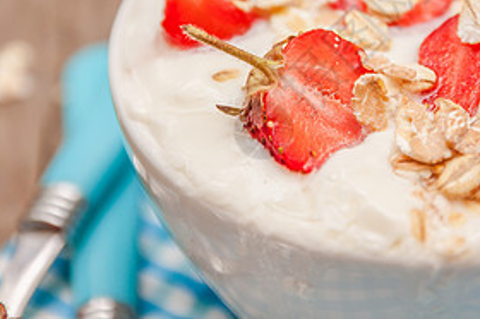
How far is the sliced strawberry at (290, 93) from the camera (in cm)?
36.5
